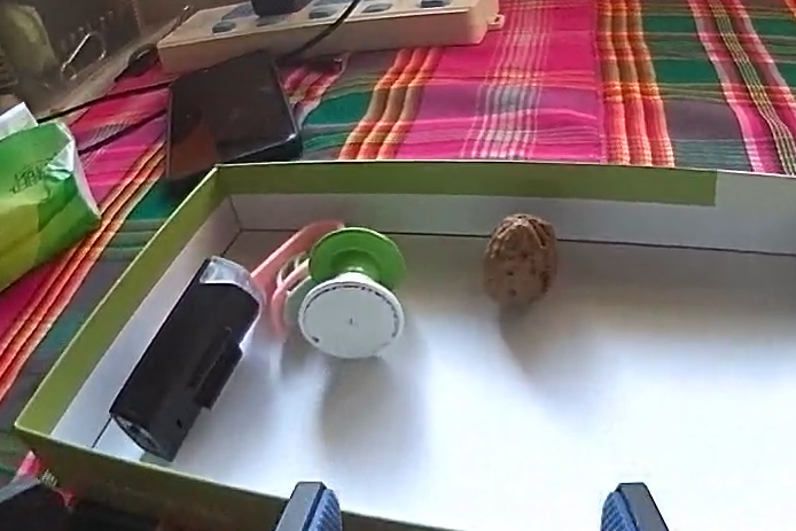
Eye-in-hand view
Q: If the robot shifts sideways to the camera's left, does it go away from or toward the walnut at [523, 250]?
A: away from
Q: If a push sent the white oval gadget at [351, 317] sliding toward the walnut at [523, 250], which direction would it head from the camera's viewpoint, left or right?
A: right
